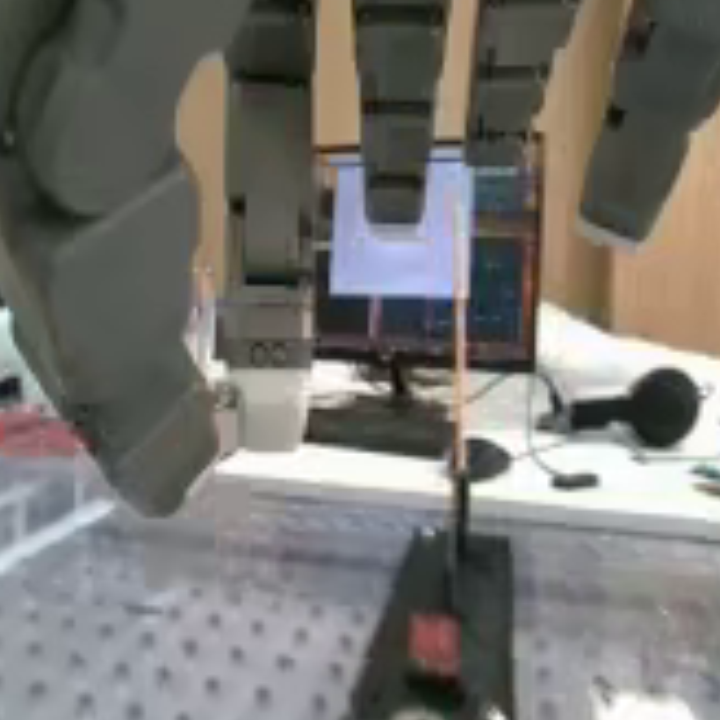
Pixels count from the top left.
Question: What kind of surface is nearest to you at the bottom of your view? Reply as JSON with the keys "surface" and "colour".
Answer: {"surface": "flat surface dotted with holes", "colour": "light grey"}

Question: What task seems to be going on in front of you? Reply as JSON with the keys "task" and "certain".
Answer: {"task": "reaching with a robotic hand towards a thin upright stick on a black base", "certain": false}

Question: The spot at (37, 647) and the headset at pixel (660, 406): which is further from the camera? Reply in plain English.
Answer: The headset at pixel (660, 406) sits farther back.

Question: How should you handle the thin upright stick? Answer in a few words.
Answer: Gently, without bending it.

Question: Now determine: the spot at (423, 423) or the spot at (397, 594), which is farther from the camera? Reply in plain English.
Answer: The spot at (423, 423) is the farther one.

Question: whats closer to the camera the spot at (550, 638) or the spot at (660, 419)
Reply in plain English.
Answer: That would be the spot at (550, 638).

